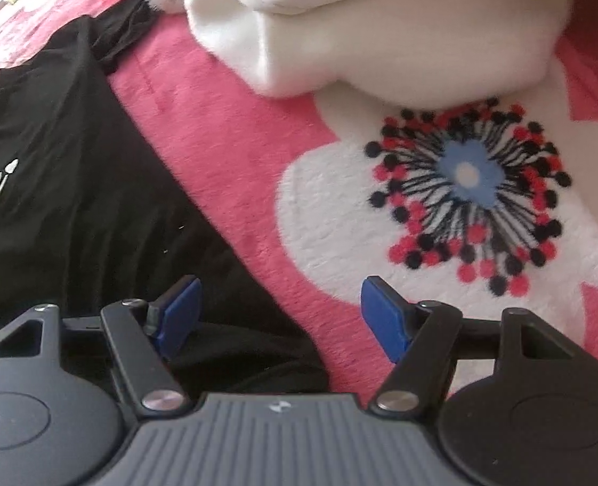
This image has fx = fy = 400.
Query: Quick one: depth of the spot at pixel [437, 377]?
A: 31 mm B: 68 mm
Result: B
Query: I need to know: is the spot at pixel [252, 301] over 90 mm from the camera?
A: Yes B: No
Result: A
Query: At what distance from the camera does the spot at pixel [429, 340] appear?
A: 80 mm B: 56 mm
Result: A
